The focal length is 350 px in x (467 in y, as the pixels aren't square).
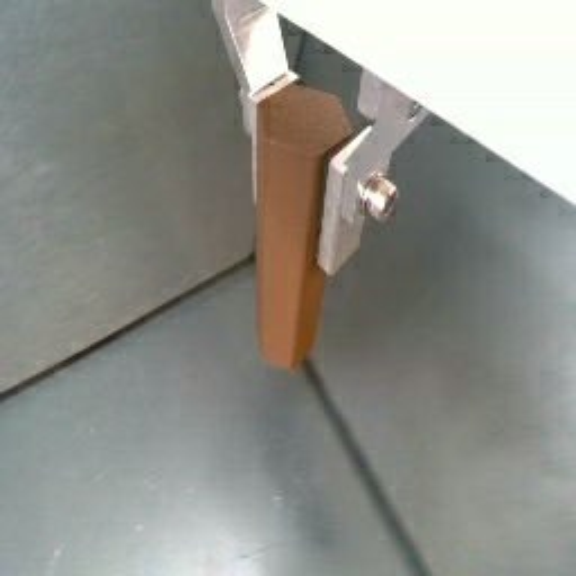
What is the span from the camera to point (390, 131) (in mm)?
98

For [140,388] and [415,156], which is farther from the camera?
[140,388]

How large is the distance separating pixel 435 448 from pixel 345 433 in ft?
0.182

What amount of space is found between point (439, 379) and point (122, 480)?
19.4 cm

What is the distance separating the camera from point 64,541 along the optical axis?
0.656 ft

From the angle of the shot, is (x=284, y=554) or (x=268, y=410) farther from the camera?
(x=268, y=410)

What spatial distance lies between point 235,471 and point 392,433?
0.098m

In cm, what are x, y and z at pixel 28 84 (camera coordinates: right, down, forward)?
(-15.7, -9.6, 21.7)

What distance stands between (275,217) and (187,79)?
0.541 ft

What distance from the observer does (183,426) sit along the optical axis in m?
0.232

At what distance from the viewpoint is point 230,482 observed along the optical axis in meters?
0.218

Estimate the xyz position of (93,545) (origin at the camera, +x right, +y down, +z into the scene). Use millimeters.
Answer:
(-107, 110, 200)

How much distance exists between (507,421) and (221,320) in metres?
0.188

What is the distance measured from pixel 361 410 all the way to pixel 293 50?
0.214 metres

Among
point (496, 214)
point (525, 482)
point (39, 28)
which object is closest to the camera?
point (525, 482)

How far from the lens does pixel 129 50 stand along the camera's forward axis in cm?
23.6

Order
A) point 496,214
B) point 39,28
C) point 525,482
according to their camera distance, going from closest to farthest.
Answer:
1. point 525,482
2. point 496,214
3. point 39,28

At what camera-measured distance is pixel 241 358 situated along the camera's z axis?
10.08 inches

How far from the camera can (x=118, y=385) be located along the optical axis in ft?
0.799

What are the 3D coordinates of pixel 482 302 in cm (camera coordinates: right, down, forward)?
(10.8, 0.5, 18.8)

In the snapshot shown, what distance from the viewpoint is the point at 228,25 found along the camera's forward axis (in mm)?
119

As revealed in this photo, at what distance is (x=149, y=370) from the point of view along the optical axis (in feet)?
0.819
